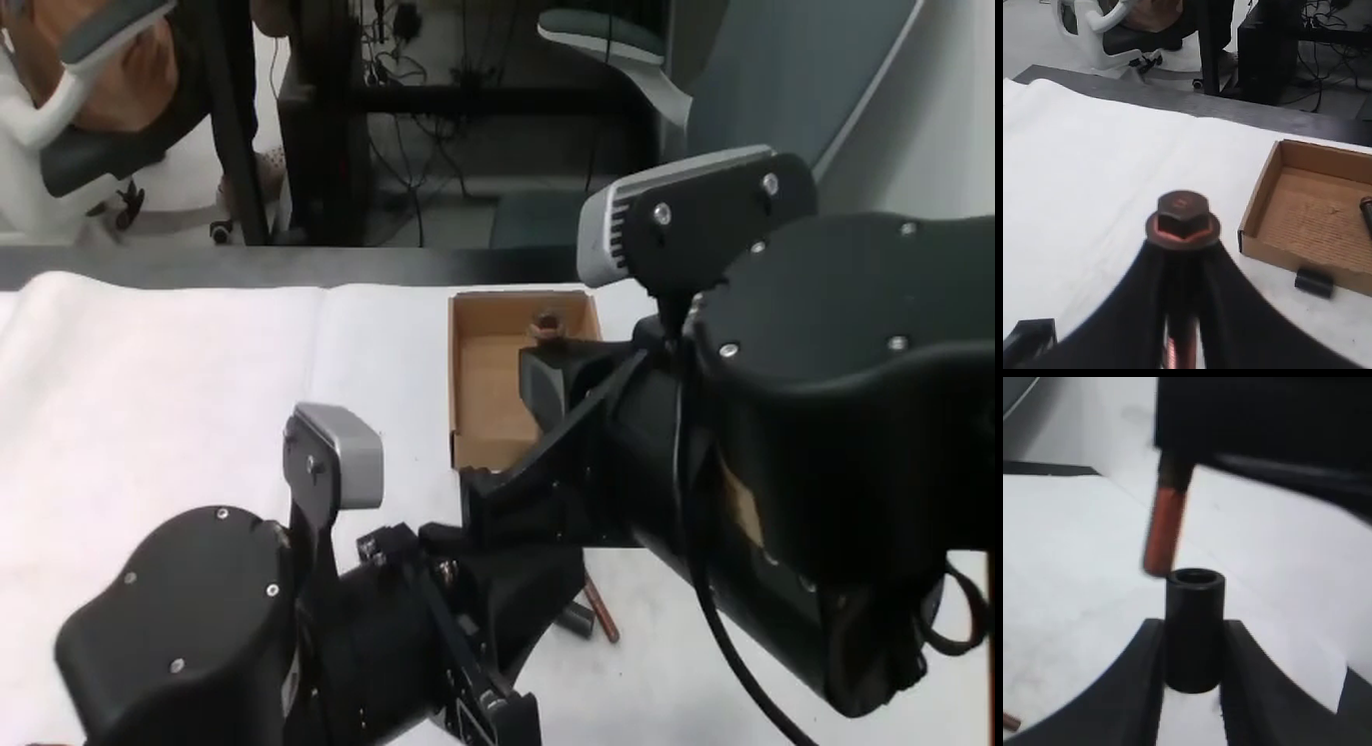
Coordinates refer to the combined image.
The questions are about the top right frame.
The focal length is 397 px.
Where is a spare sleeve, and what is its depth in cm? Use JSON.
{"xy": [1316, 282], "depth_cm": 38.3}
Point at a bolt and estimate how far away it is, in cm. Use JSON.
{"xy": [1182, 221], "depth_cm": 10.1}
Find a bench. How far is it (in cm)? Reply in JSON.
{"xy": [1044, 166], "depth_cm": 57.5}
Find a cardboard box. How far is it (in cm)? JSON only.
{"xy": [1326, 153], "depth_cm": 48.5}
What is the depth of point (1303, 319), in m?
0.374
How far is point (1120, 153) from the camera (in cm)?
58.1
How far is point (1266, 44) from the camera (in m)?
1.599
